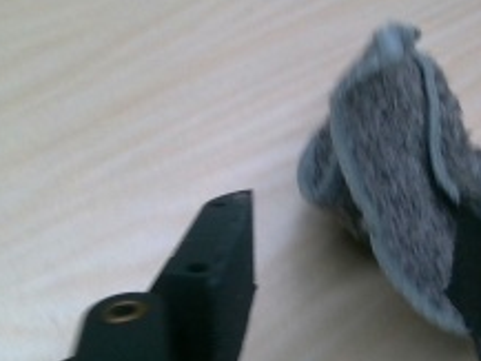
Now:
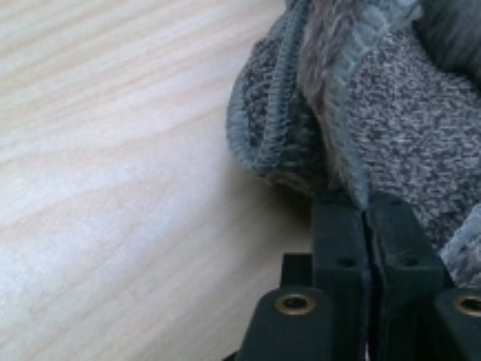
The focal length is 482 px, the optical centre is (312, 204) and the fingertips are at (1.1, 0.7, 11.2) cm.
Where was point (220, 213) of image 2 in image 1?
[285, 264]
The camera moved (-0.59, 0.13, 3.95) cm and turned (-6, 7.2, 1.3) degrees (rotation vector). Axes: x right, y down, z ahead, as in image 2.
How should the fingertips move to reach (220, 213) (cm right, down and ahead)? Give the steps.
In image 1: (285, 264)
Lens distortion: small
Without the rotation = (285, 264) rotated by (6, -7.2, -1.3) degrees = (225, 215)
Shift in x = 225 − 220 = 5 px, too small to triangulate
Depth by eye ≈ 13.0 cm
Right of the camera = (x − centre x) × depth ÷ focal length = (220 − 312) × 13.0 ÷ 482 = -2.5 cm
Down from the camera = (y − centre y) × depth ÷ focal length = (213 − 204) × 13.0 ÷ 482 = 0.2 cm
From the fingertips = (right, down, depth) − fingertips = (-2.5, 0.2, 13.0) − (1.1, 0.7, 11.2) = (-3.6, -0.5, 1.8) cm
Between the fingers? no
